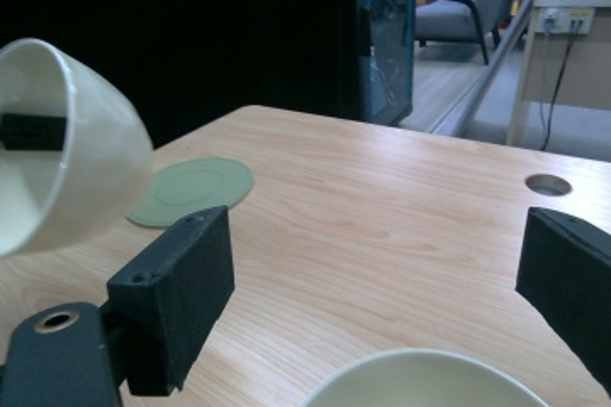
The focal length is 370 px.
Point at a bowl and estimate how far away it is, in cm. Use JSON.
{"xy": [67, 168], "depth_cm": 18.5}
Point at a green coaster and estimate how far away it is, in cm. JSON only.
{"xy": [194, 185], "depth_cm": 47.4}
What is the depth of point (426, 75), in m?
2.969
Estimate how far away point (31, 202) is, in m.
0.247
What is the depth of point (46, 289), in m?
0.345
